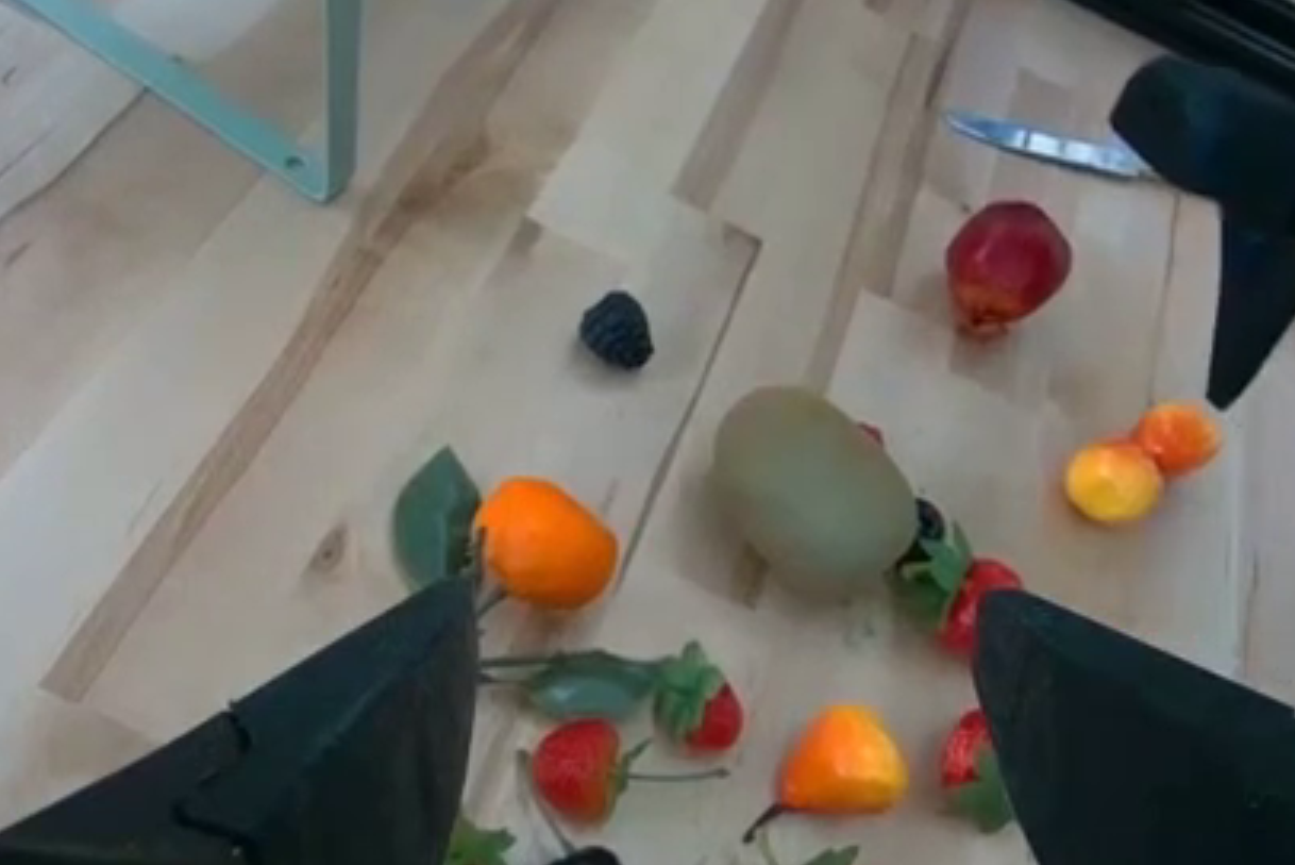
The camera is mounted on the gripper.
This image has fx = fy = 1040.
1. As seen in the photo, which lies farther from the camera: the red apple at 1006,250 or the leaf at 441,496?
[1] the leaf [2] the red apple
[2] the red apple
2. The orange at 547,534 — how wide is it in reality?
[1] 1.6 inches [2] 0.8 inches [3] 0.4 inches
[1] 1.6 inches
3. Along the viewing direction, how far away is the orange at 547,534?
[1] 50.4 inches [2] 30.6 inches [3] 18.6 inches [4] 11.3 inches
[4] 11.3 inches
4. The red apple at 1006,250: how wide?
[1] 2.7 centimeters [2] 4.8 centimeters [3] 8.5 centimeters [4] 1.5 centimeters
[2] 4.8 centimeters
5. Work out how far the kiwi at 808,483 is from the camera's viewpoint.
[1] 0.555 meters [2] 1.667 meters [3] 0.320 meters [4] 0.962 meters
[3] 0.320 meters
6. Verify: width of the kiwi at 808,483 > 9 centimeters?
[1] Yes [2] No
[2] No
